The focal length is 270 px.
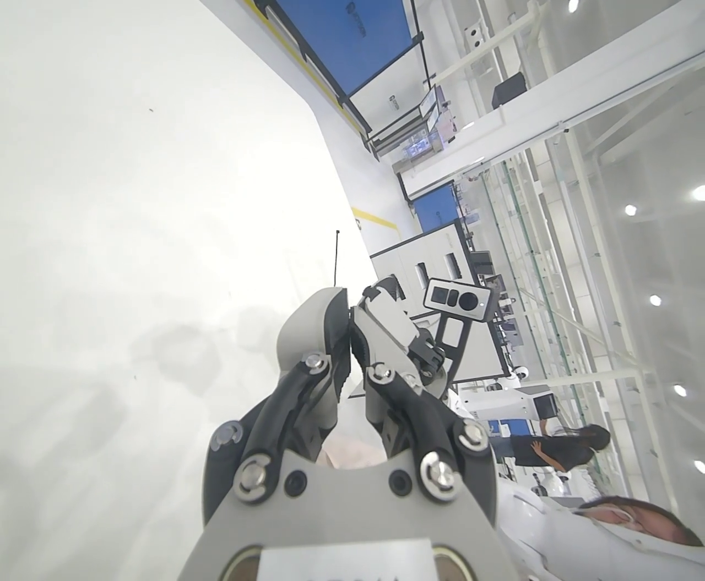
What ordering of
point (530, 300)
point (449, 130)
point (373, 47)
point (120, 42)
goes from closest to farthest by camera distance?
1. point (120, 42)
2. point (373, 47)
3. point (449, 130)
4. point (530, 300)

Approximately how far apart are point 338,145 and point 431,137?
2164 mm

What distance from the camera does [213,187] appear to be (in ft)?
0.850

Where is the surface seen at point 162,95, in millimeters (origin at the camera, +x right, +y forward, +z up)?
(-181, 234, 205)

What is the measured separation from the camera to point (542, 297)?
428.5 centimetres

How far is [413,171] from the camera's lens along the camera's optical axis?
3.780 metres

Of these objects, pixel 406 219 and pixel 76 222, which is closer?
pixel 76 222

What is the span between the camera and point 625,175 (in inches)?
118.21

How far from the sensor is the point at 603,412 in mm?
3962

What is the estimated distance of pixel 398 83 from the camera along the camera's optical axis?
270.5 centimetres

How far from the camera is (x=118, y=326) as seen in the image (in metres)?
0.160

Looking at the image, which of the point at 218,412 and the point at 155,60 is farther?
the point at 155,60

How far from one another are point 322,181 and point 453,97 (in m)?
4.799

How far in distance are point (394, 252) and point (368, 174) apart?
217.9 cm

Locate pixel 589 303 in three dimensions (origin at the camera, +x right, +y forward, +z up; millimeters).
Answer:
(3867, 3937, 78)

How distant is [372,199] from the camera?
8.953ft

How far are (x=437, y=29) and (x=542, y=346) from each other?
5.064 meters
